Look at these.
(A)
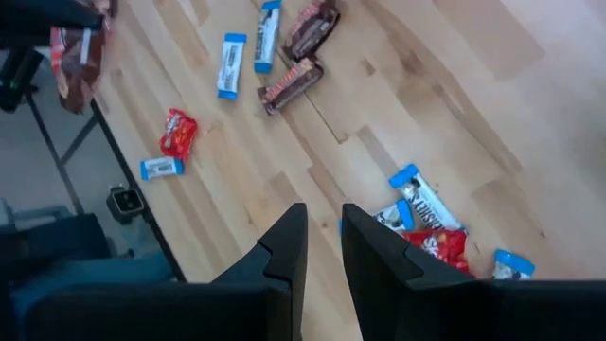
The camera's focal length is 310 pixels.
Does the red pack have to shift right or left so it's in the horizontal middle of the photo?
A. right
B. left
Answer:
A
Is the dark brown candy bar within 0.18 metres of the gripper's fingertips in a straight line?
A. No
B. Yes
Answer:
A
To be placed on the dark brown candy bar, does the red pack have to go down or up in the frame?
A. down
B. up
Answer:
B
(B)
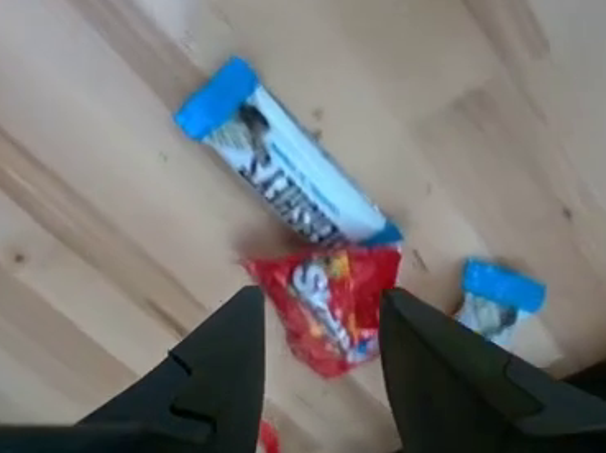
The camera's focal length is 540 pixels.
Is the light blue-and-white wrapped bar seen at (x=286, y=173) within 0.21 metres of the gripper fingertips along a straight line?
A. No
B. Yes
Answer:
B
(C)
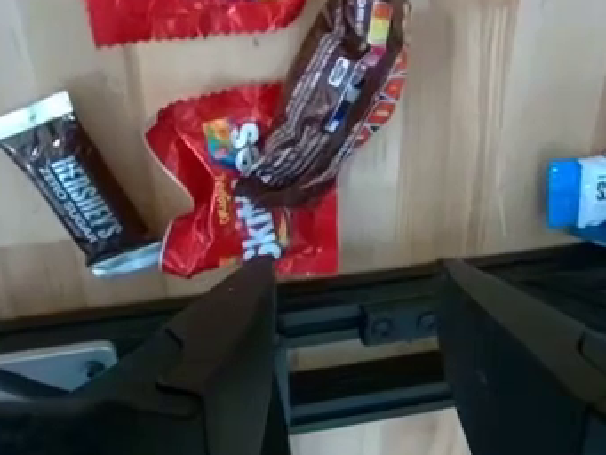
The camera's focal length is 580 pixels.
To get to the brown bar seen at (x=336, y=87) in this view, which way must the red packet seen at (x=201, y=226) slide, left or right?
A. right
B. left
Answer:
A
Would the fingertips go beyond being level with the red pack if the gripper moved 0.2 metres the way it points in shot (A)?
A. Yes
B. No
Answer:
B
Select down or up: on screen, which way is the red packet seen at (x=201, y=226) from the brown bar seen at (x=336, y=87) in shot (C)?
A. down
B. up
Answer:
A
